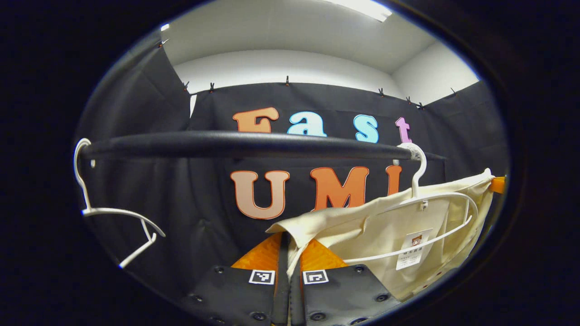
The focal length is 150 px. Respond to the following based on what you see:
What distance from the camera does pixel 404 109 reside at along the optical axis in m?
0.742

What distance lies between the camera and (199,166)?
2.421 feet

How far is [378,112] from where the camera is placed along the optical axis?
0.788 meters

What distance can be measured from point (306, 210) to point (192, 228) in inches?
25.44

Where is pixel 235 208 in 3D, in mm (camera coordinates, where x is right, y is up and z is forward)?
(-312, -294, 763)

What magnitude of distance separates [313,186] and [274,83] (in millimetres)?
864

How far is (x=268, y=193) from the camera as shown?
746mm

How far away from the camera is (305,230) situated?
107 millimetres

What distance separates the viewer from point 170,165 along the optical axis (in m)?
0.555

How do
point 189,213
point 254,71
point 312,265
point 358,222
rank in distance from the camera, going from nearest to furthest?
point 312,265, point 358,222, point 189,213, point 254,71

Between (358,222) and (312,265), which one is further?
(358,222)

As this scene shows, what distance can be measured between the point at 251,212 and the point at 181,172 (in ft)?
1.541

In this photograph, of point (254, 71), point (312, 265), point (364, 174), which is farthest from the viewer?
point (254, 71)

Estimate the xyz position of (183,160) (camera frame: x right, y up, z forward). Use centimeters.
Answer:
(-60.3, 2.8, 66.9)

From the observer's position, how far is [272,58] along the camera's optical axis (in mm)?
1046

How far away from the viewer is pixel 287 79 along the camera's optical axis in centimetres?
95.2

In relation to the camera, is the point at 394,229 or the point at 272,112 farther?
the point at 272,112

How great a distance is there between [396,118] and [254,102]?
986 mm

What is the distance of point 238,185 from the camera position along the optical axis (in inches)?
29.70

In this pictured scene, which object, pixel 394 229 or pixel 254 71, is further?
pixel 254 71

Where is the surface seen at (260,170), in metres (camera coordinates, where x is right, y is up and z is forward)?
(-0.155, -0.034, 0.760)

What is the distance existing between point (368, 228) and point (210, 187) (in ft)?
2.798

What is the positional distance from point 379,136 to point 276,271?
0.945 meters
